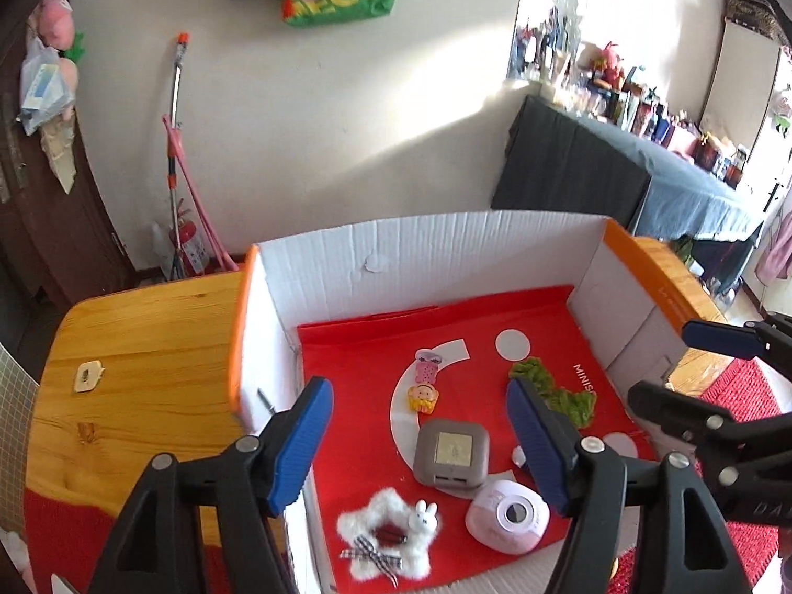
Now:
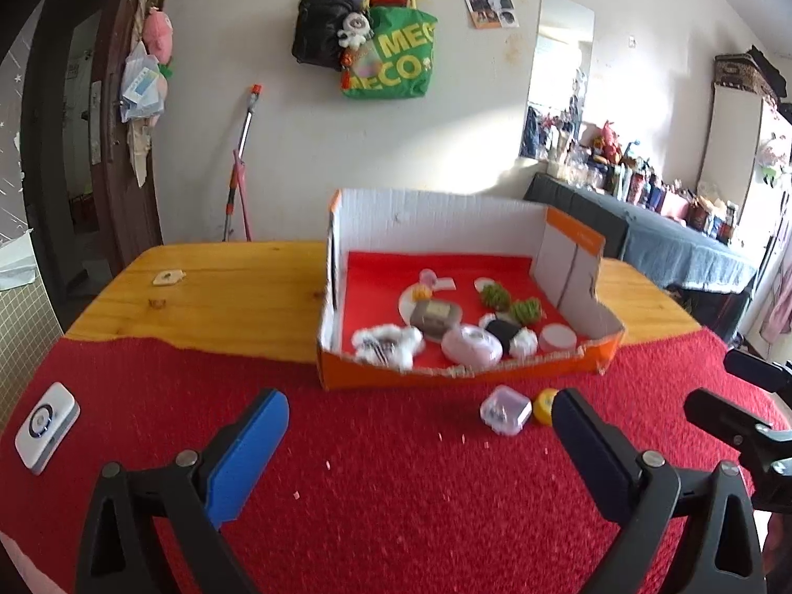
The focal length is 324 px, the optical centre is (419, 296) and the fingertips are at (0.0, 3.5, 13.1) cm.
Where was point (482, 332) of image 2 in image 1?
[523, 497]
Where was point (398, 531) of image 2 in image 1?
out of view
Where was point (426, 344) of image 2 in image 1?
[443, 516]
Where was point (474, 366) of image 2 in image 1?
[516, 565]
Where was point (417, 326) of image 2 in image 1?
[426, 490]
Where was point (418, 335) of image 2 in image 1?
[431, 517]
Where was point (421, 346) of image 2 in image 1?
[438, 528]
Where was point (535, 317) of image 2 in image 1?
[589, 421]
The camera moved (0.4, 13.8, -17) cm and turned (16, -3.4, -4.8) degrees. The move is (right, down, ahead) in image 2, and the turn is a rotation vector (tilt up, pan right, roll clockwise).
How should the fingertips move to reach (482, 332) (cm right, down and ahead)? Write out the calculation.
In image 1: (523, 497)
Lens distortion: too large to triangulate
Depth ≈ 29.1 cm
Right of the camera ≈ 5.8 cm
Down from the camera ≈ 3.3 cm
From the fingertips = (right, down, depth) - fingertips = (5.8, 3.3, 29.1) - (0.0, 3.5, 13.1) = (5.8, -0.2, 16.0) cm
Between the fingers? no
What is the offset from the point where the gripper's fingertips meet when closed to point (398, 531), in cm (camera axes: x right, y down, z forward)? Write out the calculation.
In image 1: out of view, so can't triangulate
Depth ≈ 15.6 cm
Right of the camera ≈ -1.3 cm
Down from the camera ≈ 14.1 cm
From the fingertips = (right, down, depth) - fingertips = (-1.3, 14.1, 15.6) - (0.0, 3.5, 13.1) = (-1.3, 10.6, 2.5) cm
Between the fingers? no
